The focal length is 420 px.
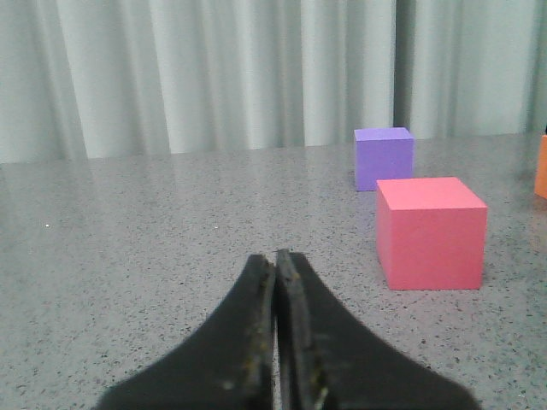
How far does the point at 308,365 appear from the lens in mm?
70

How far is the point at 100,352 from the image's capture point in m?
0.252

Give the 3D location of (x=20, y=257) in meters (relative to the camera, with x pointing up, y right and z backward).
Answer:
(-0.064, -0.228, -0.380)

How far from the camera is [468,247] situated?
10.85 inches

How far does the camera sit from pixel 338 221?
0.406 meters

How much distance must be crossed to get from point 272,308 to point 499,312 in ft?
0.719

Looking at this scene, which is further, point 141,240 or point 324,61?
point 324,61

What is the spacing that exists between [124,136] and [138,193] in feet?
0.772

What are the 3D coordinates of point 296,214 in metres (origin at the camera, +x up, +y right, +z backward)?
(-0.030, 0.022, -0.429)

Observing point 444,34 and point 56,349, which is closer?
point 56,349

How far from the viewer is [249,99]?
684mm

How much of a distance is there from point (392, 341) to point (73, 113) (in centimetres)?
65.8

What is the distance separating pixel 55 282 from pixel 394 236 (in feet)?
0.862

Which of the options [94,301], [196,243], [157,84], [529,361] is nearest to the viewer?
[529,361]

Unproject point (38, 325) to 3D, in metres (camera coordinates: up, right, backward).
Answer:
(-0.093, -0.157, -0.281)

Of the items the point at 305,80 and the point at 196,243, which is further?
the point at 305,80

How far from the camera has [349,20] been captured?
0.665 m

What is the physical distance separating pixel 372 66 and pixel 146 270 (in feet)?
1.619

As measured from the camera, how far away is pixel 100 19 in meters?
0.663

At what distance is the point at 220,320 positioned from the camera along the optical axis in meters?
0.080

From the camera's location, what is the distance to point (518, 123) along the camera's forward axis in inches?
26.77

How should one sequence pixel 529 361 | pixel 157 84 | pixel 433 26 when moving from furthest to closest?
pixel 157 84
pixel 433 26
pixel 529 361

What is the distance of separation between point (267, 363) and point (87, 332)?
24.1cm
